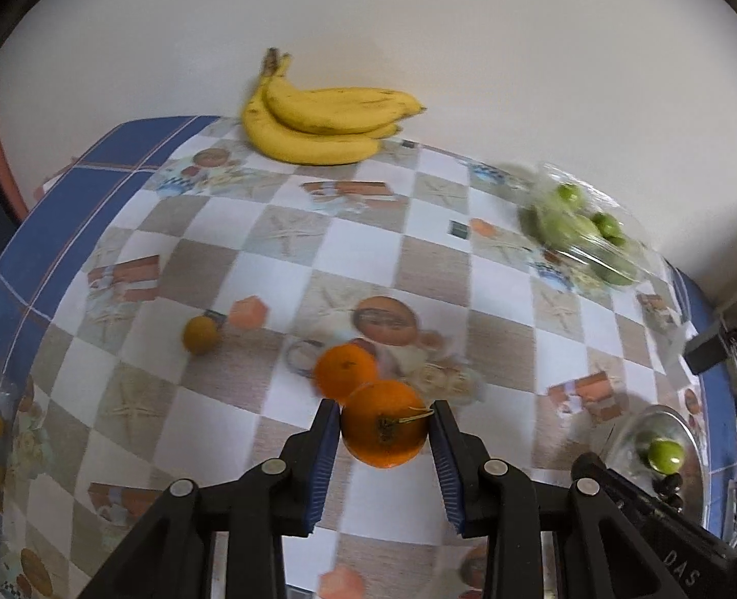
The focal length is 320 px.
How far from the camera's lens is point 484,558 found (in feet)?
0.49

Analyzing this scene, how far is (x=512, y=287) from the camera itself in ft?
0.90

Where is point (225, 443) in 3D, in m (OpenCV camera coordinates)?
(-0.094, 0.091, 0.174)

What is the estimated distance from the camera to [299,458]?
0.08 metres

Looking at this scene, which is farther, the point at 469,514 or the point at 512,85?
the point at 512,85

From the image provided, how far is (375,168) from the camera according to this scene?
1.139ft

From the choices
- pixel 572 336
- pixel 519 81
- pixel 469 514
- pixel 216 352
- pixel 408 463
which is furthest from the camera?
pixel 519 81

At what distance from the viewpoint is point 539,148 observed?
1.171 ft

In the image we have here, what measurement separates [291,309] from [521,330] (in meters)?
0.19

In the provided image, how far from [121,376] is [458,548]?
0.895 feet

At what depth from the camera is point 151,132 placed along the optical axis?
367mm

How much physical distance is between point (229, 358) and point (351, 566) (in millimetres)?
163

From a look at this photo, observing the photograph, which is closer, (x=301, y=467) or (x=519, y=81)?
(x=301, y=467)

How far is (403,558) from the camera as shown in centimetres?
14.7

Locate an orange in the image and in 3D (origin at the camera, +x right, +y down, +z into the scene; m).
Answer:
(384, 423), at (0.006, 0.045, 0.108)

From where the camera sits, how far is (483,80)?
1.008 feet

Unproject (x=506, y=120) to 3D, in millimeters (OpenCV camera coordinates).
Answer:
(179, -243, 341)

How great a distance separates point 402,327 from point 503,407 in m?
0.10

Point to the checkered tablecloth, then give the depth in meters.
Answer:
(293, 276), 0.248 meters
